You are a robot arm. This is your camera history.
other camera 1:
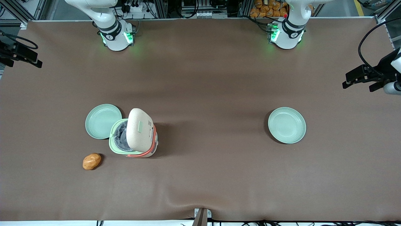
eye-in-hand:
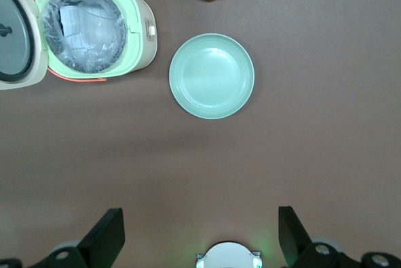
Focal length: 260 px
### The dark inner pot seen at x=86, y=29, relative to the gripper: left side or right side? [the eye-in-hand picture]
Left

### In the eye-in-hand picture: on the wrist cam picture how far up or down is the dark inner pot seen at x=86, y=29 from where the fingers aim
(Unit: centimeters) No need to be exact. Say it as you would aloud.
Up sixteen centimetres

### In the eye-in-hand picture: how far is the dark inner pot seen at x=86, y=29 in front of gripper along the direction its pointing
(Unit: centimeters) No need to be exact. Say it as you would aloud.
Thirty centimetres

